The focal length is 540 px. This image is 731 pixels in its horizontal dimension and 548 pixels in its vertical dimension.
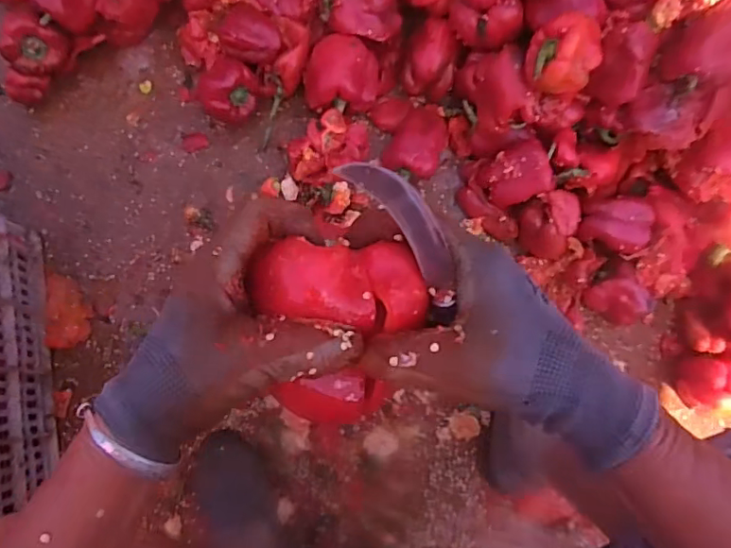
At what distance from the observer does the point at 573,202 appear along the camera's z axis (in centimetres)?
75.2

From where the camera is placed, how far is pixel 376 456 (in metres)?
0.718

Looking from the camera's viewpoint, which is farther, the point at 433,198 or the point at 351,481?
the point at 433,198

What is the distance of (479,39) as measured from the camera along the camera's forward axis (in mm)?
734

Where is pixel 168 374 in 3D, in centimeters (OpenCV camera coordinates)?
(-9.6, 4.9, 24.7)

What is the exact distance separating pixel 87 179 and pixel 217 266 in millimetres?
601

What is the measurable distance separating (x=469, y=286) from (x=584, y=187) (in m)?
0.560

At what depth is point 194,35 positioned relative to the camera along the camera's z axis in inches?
29.76

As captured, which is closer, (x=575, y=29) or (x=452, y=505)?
(x=575, y=29)

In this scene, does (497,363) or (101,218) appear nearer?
(497,363)

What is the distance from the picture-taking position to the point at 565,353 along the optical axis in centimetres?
26.0

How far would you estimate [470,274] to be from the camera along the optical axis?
0.871 ft

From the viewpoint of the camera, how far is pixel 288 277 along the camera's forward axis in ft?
0.892

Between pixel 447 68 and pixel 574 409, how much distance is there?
630 millimetres

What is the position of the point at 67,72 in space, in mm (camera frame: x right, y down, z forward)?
(-449, -301, 781)

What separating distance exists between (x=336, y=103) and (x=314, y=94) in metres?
0.034

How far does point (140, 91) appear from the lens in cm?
79.0

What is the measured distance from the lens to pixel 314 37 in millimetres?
790

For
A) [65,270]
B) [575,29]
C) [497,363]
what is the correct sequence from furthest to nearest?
[65,270], [575,29], [497,363]

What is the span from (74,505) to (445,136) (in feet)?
2.259

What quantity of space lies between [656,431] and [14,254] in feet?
2.374

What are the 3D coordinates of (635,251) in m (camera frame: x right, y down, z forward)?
(0.348, -0.025, 0.752)

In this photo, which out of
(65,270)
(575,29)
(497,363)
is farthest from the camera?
(65,270)
